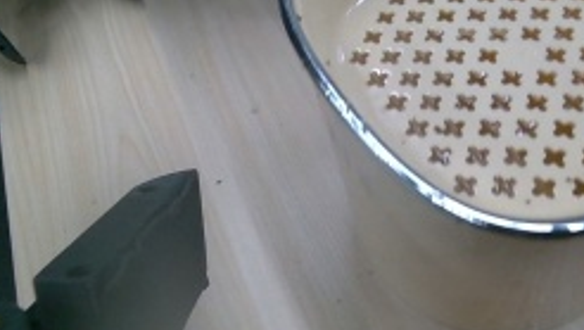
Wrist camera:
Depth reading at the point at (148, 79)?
About 35.2 cm.
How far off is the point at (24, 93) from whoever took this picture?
About 36.6 cm.
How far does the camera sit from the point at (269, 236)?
About 26.8 cm.
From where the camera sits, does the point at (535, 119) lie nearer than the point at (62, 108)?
Yes.
